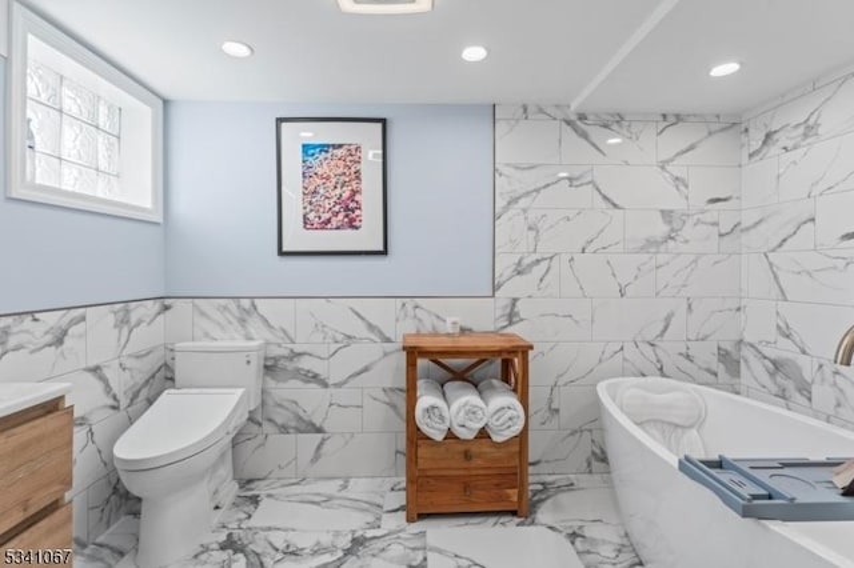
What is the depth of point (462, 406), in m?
2.219
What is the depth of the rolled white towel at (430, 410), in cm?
221.7
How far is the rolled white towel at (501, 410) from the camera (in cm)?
223.0
